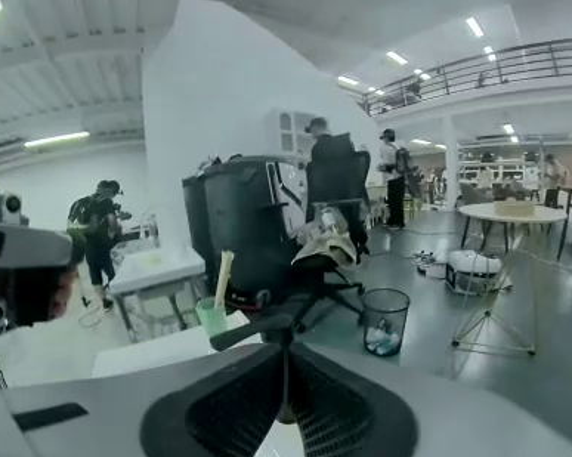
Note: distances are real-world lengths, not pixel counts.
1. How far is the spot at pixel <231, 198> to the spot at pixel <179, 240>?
707 mm
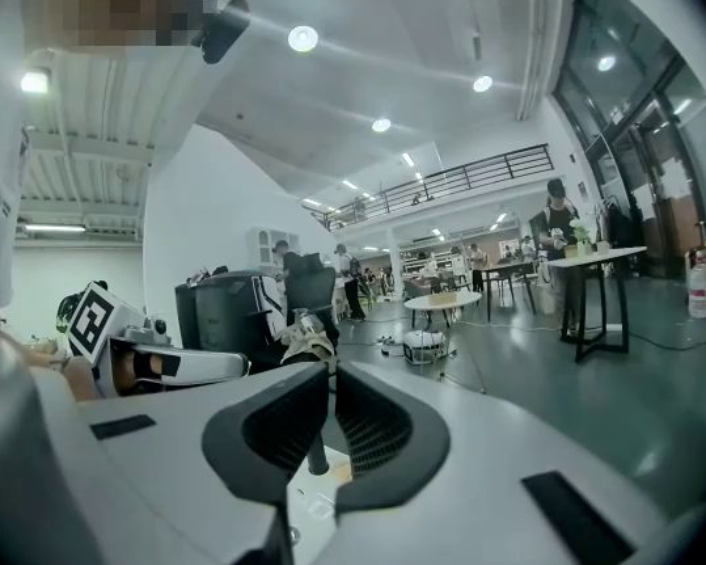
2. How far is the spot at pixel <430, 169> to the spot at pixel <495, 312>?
6078 mm
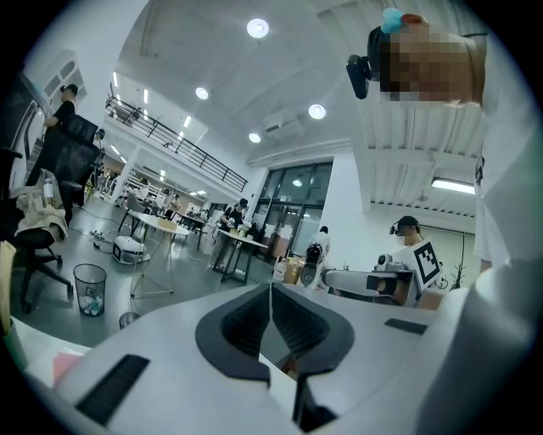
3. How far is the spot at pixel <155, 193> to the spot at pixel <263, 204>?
5571 mm
